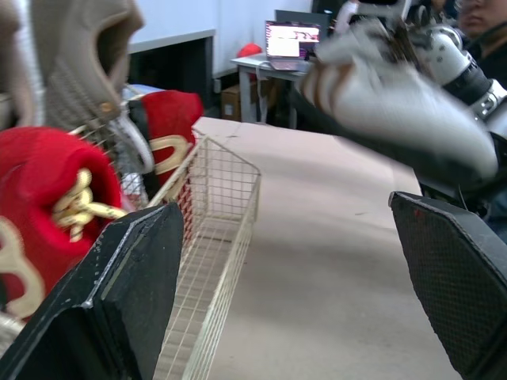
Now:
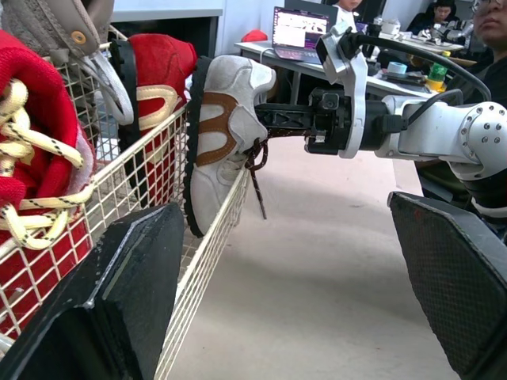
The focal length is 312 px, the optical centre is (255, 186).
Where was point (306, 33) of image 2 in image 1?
[300, 43]
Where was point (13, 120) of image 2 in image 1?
[79, 198]
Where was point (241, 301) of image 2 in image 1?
[261, 313]
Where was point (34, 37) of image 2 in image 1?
[72, 112]
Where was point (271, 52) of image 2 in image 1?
[267, 65]
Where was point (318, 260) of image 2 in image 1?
[327, 268]
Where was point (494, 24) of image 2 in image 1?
[477, 21]
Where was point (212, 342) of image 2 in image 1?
[239, 351]
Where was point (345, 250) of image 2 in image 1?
[352, 257]
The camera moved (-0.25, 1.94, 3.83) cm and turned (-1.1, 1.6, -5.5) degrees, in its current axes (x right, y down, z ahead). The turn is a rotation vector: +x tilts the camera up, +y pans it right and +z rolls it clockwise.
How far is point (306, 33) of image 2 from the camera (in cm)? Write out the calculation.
Match in image 1: (300, 43)
Lens distortion: small
Corrected for the turn = (300, 43) rotated by (1.1, -1.6, 5.5) degrees = (305, 41)
Disparity in y = 41 − 33 = 8 px, too small to triangulate
Estimated depth ≈ 144.4 cm
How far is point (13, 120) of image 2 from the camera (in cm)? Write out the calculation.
Match in image 1: (79, 198)
Lens distortion: too large to triangulate
Estimated depth ≈ 11.6 cm
